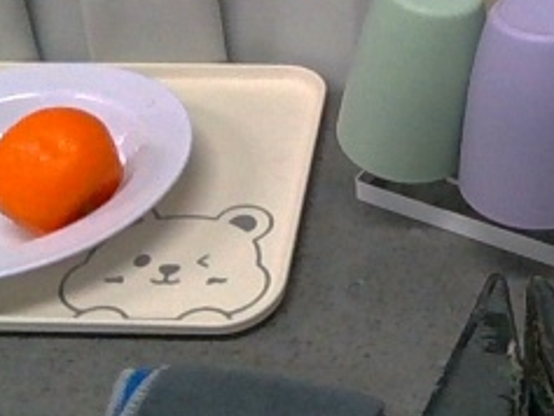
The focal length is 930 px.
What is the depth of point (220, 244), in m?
0.555
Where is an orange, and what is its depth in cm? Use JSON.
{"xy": [52, 171], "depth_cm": 53.0}
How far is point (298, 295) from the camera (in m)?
0.523
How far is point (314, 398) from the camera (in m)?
0.427
